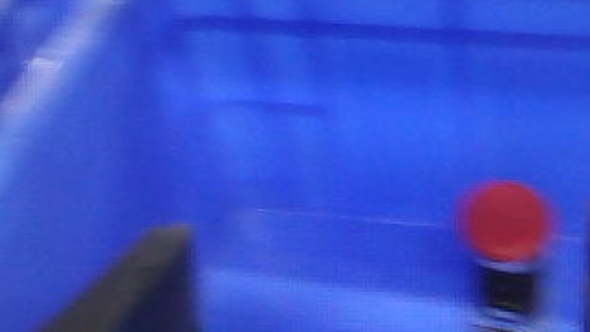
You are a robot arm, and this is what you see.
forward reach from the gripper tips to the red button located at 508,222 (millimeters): 221
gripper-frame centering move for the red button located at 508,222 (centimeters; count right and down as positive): [5.2, 13.0]
